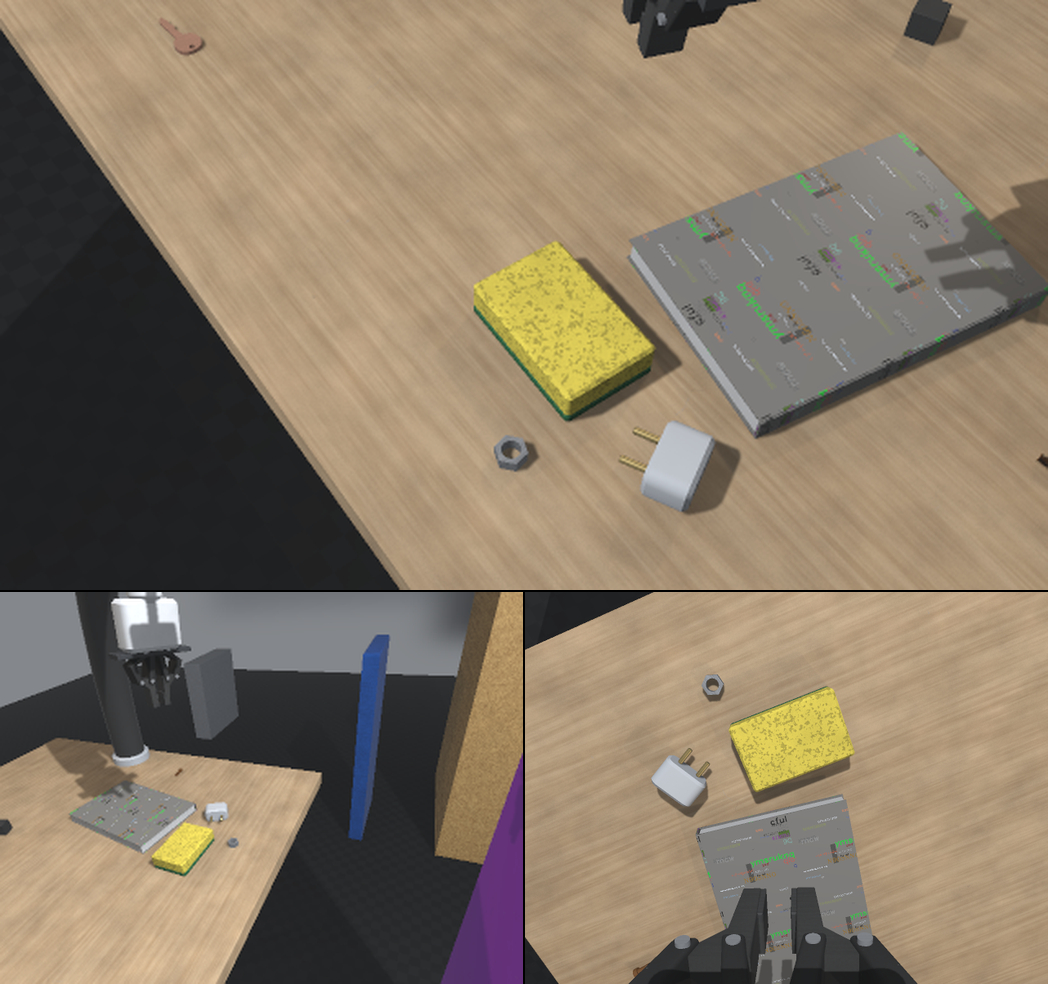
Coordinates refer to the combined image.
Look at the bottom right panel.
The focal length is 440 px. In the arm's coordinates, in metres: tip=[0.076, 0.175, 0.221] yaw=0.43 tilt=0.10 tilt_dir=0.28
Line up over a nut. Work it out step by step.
Nut: at (707, 689)
Where the gripper would land: (765, 763)
Gap right in the picture ≈ -0.045 m
Gap up in the picture ≈ 0.062 m
Picture right, in the arm's axes = (cos(yaw), sin(yaw)) = (cos(0.43), sin(0.43)) = (0.909, 0.417)
Picture up, in the arm's axes = (-sin(yaw), cos(yaw)) = (-0.417, 0.909)
Move = gap right × picture right + gap up × picture up = -0.045 × (0.909, 0.417) + 0.062 × (-0.417, 0.909) = (-0.067, 0.038) m
Goal = tip + move = (0.076, 0.175) + (-0.067, 0.038) = (0.009, 0.213) m
Length of the move = √((-0.067)² + 0.038²) = 0.077 m
Lined up already (within 0.02 m)? 0.077 ≥ 0.02, so no
